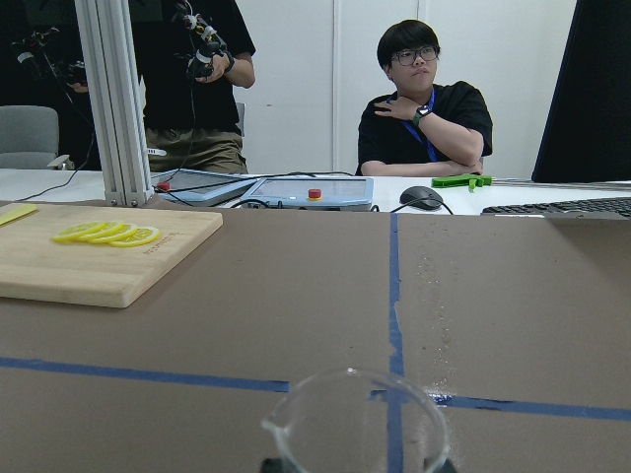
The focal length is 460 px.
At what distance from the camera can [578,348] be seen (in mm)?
345

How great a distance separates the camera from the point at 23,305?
41.7 cm

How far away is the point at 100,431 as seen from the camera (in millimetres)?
272

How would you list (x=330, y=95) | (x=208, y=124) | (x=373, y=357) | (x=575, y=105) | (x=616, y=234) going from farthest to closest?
(x=330, y=95)
(x=208, y=124)
(x=575, y=105)
(x=616, y=234)
(x=373, y=357)

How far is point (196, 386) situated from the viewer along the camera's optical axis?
30.8 centimetres

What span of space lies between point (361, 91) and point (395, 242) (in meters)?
2.029

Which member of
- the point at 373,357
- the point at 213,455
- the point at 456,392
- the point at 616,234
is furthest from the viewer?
the point at 616,234

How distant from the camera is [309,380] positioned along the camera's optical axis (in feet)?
1.013

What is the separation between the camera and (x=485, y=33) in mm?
2276

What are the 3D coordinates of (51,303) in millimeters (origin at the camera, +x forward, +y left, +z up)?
(421, 245, -63)

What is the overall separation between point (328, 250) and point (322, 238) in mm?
38

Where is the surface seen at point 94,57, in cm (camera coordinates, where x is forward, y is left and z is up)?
(61.9, 30.3, 24.2)

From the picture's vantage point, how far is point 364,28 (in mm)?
2324

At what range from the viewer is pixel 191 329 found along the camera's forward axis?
37.7 cm

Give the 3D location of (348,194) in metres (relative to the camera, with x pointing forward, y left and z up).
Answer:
(1.035, -0.072, 0.092)

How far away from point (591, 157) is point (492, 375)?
50.2 cm

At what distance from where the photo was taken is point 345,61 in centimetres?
238.7

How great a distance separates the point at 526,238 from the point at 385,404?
0.364m

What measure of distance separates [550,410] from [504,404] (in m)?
0.027

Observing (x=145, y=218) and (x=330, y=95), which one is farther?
(x=330, y=95)

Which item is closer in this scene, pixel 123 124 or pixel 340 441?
pixel 340 441

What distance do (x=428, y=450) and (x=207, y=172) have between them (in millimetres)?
1098

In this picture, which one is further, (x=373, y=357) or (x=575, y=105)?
(x=575, y=105)
